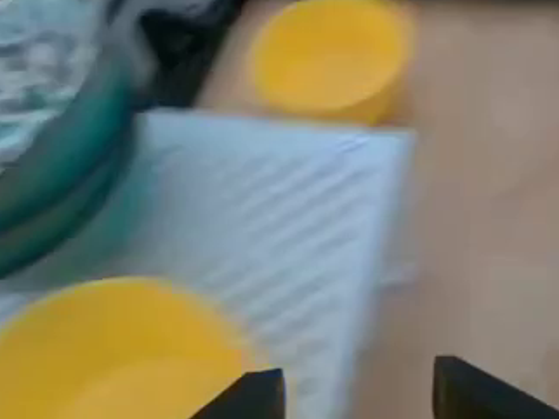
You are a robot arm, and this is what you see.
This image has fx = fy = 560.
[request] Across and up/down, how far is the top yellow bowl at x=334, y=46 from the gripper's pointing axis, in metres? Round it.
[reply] 0.01 meters to the right; 0.08 meters up
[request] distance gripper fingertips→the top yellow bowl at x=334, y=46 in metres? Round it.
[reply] 0.40 meters
